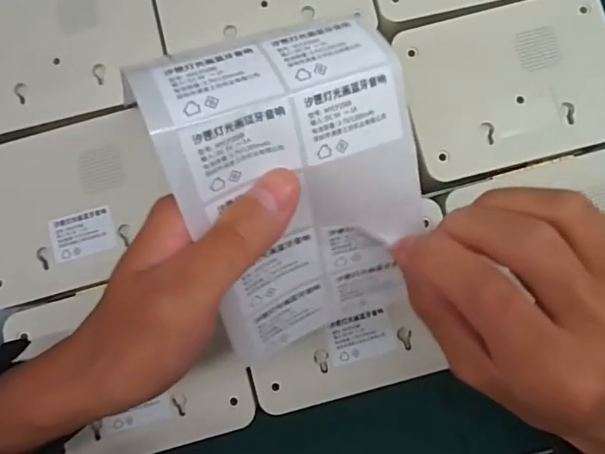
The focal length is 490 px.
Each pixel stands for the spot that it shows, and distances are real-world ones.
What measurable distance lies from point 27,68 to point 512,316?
31.8 centimetres

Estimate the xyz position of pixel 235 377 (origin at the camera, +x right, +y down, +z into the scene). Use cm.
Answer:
(-4.1, 9.0, 30.5)

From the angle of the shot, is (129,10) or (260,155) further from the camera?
(129,10)

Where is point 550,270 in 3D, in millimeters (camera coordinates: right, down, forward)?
(82, 14, 168)

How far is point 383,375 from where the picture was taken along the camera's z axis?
30.8 cm

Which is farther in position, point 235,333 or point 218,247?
point 235,333

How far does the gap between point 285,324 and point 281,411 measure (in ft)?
0.326

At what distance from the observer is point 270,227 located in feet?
0.582

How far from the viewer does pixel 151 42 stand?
312mm

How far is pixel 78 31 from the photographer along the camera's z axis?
1.022 ft

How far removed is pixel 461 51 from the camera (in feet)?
1.035

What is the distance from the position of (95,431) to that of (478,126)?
302mm

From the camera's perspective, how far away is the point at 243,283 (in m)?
0.207

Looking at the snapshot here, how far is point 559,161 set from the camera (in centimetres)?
31.4

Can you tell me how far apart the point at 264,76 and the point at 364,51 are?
0.040 meters

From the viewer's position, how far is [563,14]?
0.314 metres

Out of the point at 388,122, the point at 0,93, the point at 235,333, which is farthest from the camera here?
the point at 0,93

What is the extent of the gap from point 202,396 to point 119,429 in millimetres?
53

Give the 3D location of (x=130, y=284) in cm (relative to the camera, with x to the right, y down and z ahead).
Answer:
(-6.2, 2.0, 17.5)

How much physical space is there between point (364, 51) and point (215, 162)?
72 millimetres

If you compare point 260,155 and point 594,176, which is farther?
point 594,176

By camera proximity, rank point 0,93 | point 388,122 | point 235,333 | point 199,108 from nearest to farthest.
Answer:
point 199,108, point 388,122, point 235,333, point 0,93

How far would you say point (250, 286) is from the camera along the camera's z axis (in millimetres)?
210
